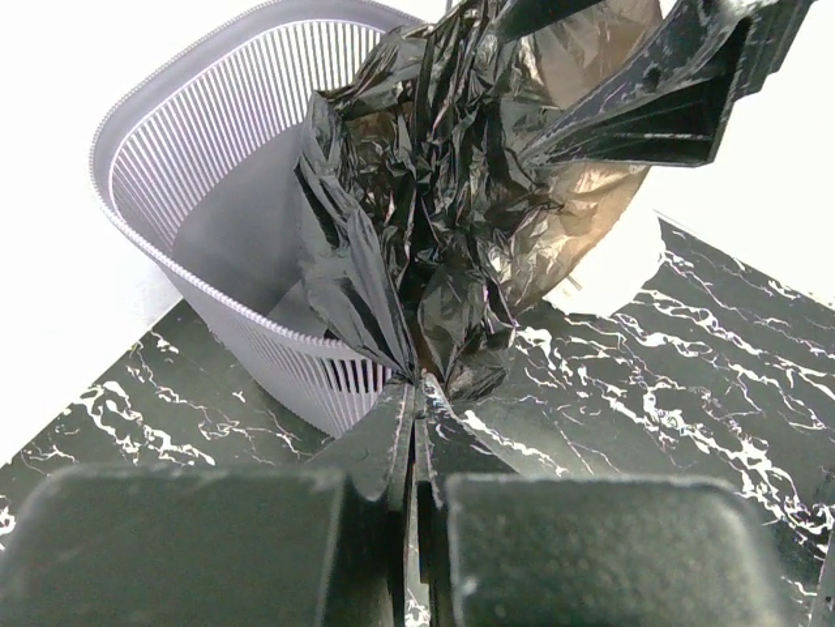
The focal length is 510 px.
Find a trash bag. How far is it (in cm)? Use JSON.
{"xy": [433, 238], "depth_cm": 27.7}
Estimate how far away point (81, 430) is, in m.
0.502
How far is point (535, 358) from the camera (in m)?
0.573
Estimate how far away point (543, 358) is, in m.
0.573
